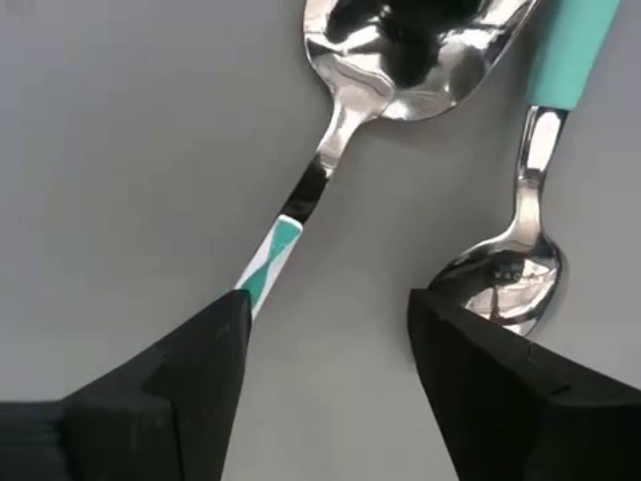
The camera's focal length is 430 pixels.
distance from camera to the striped handle at pixel [259, 279] (inches) = 4.3
the point at [215, 128] → the striped handle at pixel [259, 279] length (inches) = 1.5
the point at [321, 291] depth from viewpoint (inches) = 4.6
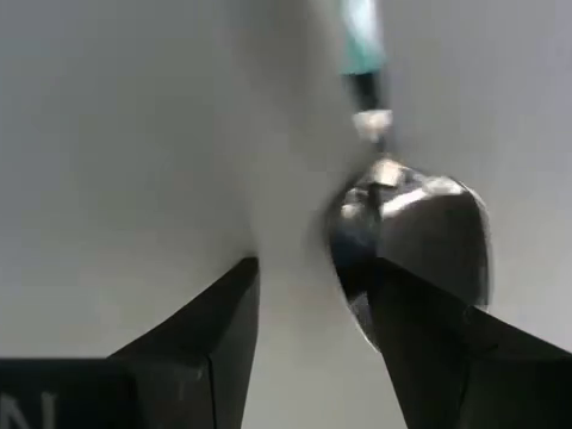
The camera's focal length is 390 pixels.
distance from camera to the point at [284, 69] (inches) = 2.8
the point at [540, 188] → the handle at pixel [360, 29] length (inches) = 2.7
the handle at pixel [360, 29] depth from viewpoint (inches) = 2.8
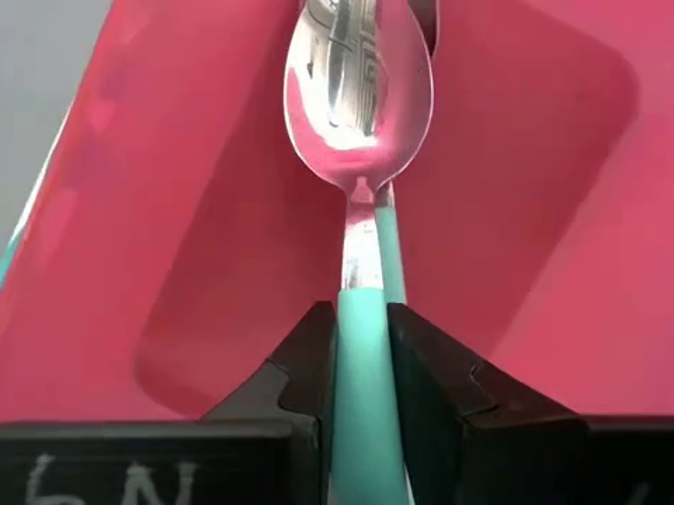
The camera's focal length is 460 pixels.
distance from camera to the teal-handled spoon at pixel [357, 169] (inches) = 4.5
the point at [412, 54] → the teal-handled spoon at pixel [357, 169] length (inches) = 1.2
the point at [336, 441] depth from viewpoint (inches) = 3.2
